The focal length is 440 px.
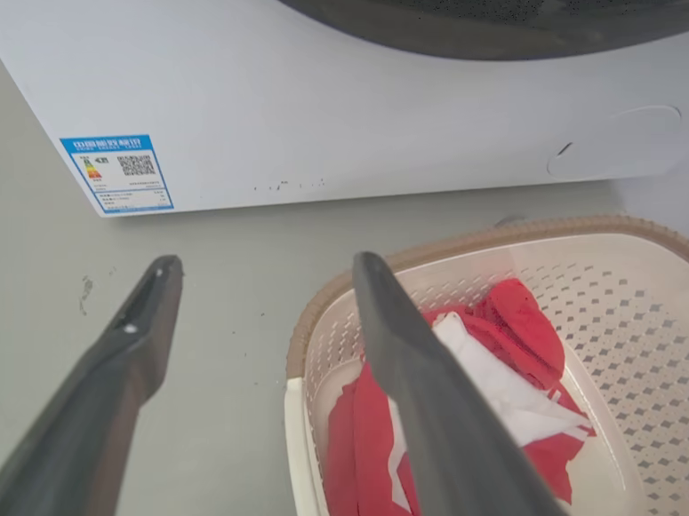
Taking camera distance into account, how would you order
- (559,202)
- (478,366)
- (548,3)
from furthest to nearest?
(559,202) → (478,366) → (548,3)

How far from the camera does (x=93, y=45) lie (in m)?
0.250

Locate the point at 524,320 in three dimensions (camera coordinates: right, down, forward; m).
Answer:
(0.136, 0.047, 0.357)

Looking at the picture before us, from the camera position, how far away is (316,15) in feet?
0.748

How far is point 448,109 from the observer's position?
0.374 m

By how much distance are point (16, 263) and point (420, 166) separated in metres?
0.434

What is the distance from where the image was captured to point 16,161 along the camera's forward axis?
47.7cm

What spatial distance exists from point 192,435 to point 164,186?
0.228 meters

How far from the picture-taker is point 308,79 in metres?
0.314

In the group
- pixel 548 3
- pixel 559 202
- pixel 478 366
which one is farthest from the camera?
pixel 559 202

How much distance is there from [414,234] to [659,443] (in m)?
0.266

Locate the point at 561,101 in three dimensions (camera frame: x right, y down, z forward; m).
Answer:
(0.184, -0.134, 0.392)

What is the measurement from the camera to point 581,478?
1.285 ft

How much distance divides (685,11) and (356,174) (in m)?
0.259

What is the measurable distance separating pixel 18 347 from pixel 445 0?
0.457 meters

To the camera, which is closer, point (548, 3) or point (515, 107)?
point (548, 3)

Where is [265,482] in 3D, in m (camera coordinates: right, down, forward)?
(-0.065, 0.187, 0.363)

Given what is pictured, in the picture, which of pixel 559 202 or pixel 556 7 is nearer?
pixel 556 7

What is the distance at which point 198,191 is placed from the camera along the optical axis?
1.356 feet

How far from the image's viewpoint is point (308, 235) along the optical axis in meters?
0.474

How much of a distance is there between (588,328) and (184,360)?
0.358 m

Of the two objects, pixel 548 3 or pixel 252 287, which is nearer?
pixel 548 3

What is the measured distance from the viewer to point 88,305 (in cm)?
41.0
